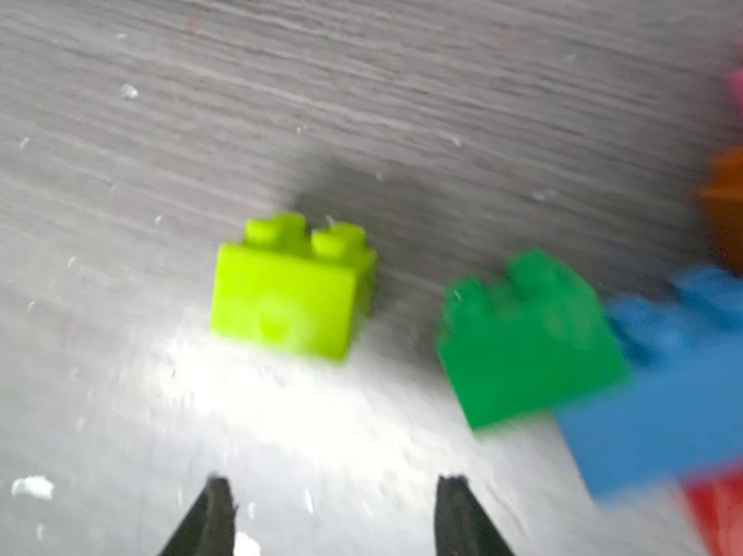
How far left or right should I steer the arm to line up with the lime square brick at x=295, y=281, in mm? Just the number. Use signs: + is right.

-12

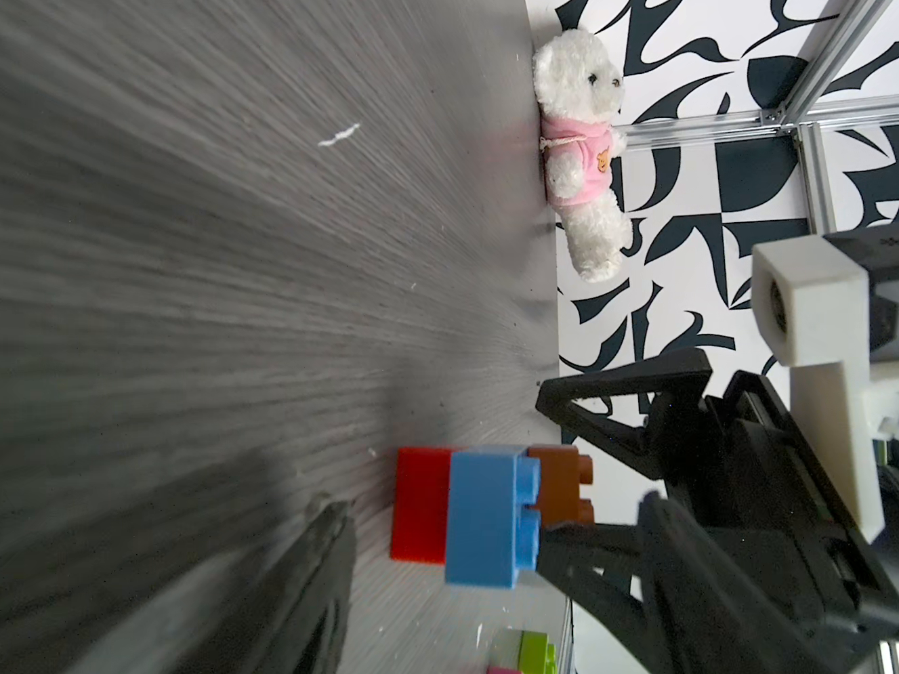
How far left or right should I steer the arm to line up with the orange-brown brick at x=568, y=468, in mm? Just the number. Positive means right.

+27

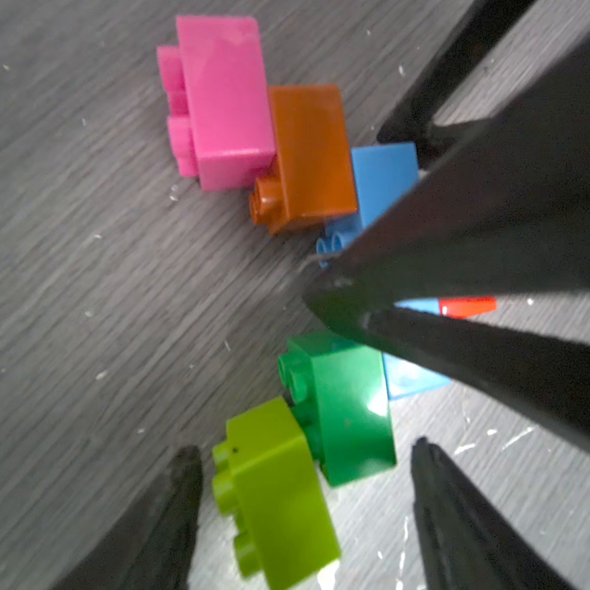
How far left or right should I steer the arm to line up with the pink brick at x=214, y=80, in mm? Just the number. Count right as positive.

-21

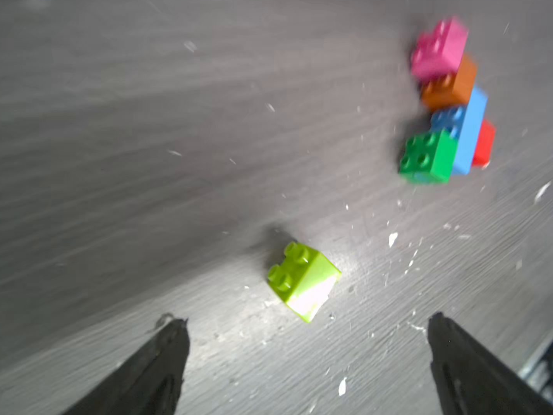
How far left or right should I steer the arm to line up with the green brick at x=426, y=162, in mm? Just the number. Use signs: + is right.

+87

